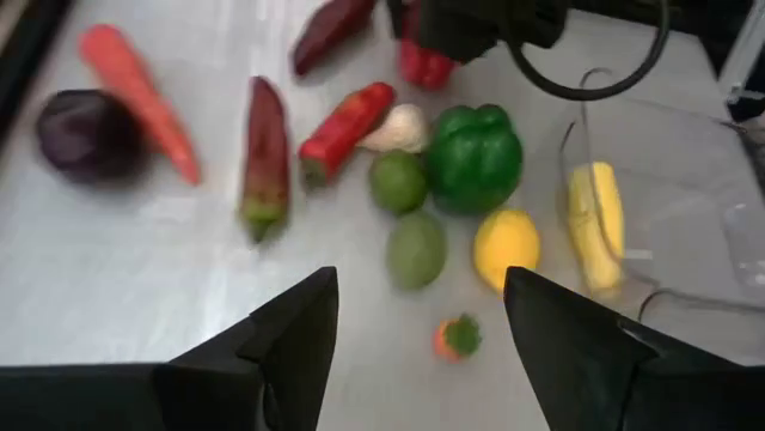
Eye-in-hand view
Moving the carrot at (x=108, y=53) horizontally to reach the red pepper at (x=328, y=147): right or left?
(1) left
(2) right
2
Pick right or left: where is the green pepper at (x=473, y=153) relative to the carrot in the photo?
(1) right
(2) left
1
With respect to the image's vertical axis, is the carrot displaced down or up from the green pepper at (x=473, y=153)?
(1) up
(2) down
1
